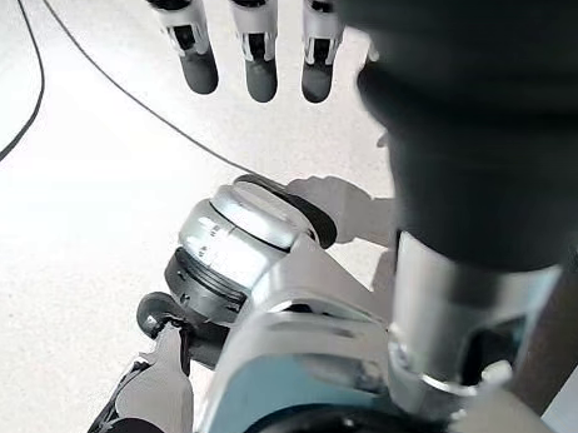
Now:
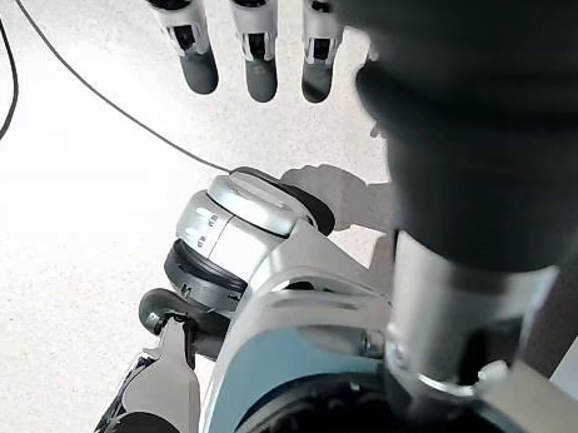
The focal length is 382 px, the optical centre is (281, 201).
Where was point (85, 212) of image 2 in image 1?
[90, 212]
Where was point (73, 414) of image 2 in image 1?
[66, 414]
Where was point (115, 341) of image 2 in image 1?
[112, 342]
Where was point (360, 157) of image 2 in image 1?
[365, 169]
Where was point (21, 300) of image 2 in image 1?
[22, 297]
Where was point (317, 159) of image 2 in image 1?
[322, 170]
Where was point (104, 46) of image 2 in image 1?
[117, 50]
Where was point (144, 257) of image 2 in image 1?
[145, 260]
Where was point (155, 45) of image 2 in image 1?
[168, 51]
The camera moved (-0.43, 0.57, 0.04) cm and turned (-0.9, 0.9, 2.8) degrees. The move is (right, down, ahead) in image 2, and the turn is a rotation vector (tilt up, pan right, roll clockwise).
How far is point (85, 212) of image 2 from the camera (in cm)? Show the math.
Same point in image 1: (90, 212)
Lens distortion: small
Corrected for the turn = (90, 212) rotated by (0.9, -0.9, -2.8) degrees = (83, 216)
Parallax in y = 216 − 212 = 4 px, too small to triangulate
Estimated depth ≈ 63.7 cm
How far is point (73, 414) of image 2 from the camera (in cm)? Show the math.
Same point in image 1: (66, 414)
Lens distortion: small
Corrected for the turn = (66, 414) rotated by (0.9, -0.9, -2.8) degrees = (71, 418)
Parallax in y = 418 − 414 = 4 px, too small to triangulate
Estimated depth ≈ 65.9 cm
